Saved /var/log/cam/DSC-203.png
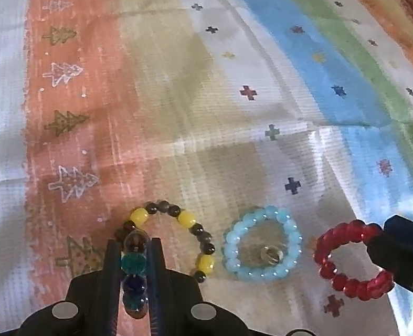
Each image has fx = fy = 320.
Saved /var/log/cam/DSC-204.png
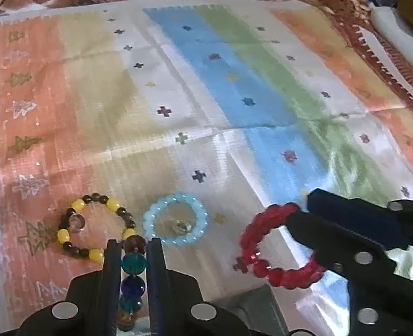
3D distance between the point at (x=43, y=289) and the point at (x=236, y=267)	190 mm
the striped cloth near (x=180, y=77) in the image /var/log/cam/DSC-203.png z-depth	331 mm
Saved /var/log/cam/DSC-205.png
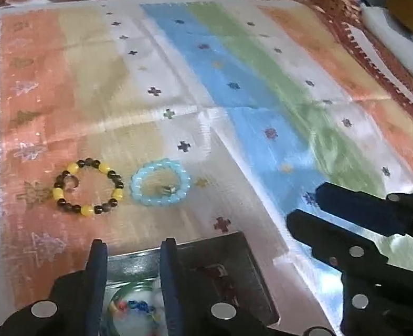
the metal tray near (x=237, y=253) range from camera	275 mm
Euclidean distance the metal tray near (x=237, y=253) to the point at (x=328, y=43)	712 mm
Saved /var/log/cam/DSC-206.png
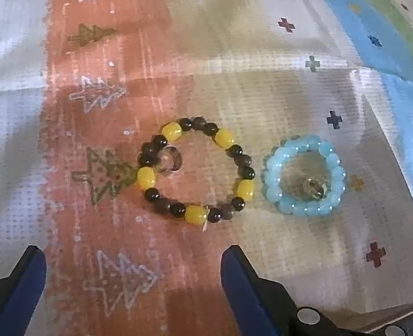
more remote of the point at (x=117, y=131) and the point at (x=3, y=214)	The point at (x=117, y=131)
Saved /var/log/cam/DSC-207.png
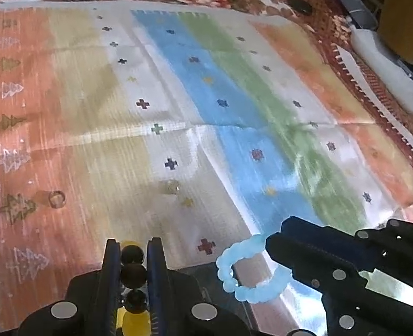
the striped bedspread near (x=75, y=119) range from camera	395 mm
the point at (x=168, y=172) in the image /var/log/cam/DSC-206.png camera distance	210 mm
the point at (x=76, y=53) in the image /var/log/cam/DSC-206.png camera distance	231 mm
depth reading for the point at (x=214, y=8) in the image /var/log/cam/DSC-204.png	703 mm
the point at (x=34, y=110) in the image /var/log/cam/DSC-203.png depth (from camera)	273 mm
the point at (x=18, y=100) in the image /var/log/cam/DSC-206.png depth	201 mm
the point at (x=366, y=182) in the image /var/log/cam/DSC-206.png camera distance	244 mm
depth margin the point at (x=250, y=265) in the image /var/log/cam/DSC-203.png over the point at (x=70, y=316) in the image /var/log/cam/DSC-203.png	179 mm
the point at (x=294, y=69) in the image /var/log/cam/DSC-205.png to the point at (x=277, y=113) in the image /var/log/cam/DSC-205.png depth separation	119 mm
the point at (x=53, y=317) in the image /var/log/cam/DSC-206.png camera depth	149 mm
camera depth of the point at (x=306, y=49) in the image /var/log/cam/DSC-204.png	677 mm
